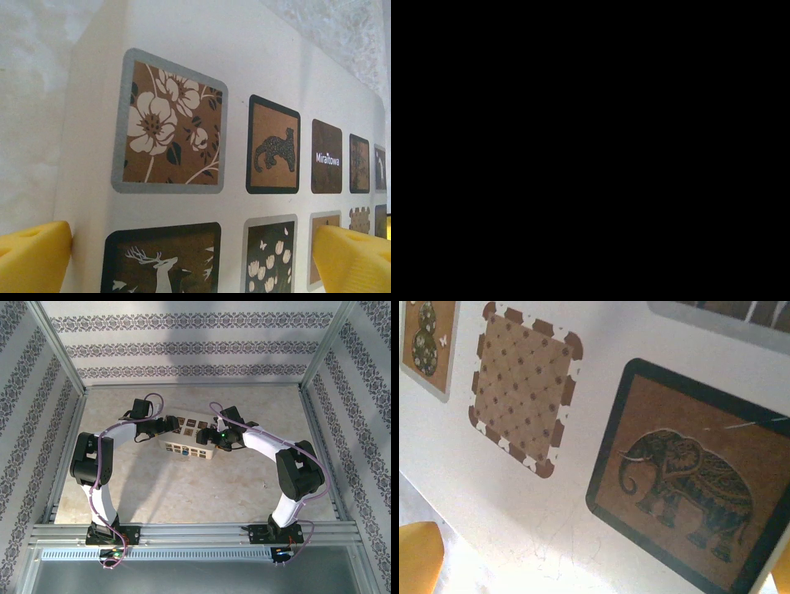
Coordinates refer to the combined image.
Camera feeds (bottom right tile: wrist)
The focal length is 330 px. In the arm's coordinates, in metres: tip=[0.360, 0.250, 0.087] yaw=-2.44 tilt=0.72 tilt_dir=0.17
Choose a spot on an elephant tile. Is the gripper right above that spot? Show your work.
Elephant tile: pixel (701, 477)
Going straight down, the gripper lands at: (603, 538)
Error right in the picture ≈ 0.033 m
Error up in the picture ≈ 0.027 m
Picture right, in the arm's axes = (cos(yaw), sin(yaw)) = (cos(-2.44), sin(-2.44)) = (-0.764, -0.645)
Picture up, in the arm's axes = (-sin(yaw), cos(yaw)) = (0.645, -0.764)
Move = error right × picture right + error up × picture up = 0.033 × (-0.764, -0.645) + 0.027 × (0.645, -0.764) = (-0.008, -0.042) m
New position = tip + move = (0.360, 0.250) + (-0.008, -0.042) = (0.352, 0.208) m
Length of the move = √((-0.008)² + (-0.042)²) = 0.043 m
Lined up (within 0.02 m)? 0.043 ≥ 0.02, so no
